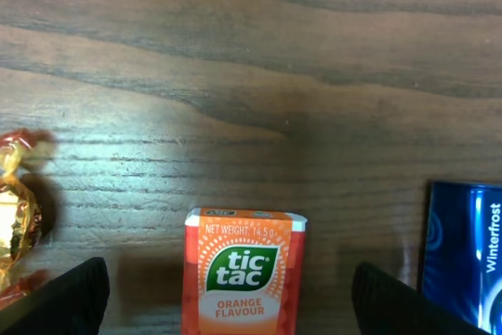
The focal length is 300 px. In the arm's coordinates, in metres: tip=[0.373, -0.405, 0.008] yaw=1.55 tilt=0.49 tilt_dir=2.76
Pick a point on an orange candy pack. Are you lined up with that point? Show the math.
Orange candy pack: pixel (244, 243)
Where the gripper would land: (224, 279)
Offset right in the image ≈ 0.004 m
Offset up in the image ≈ 0.015 m
Image right, in the arm's axes = (cos(yaw), sin(yaw)) = (cos(1.55), sin(1.55)) = (0.021, 1.000)
Image up, in the arm's axes = (-sin(yaw), cos(yaw)) = (-1.000, 0.021)
Move = offset right × image right + offset up × image up = 0.004 × (0.021, 1.000) + 0.015 × (-1.000, 0.021) = (-0.015, 0.004) m
Target = tip + move = (0.373, -0.405) + (-0.015, 0.004) = (0.358, -0.401) m
Length of the move = √((-0.015)² + 0.004²) = 0.016 m
Lined up (within 0.02 m)? 0.016 < 0.02, so yes
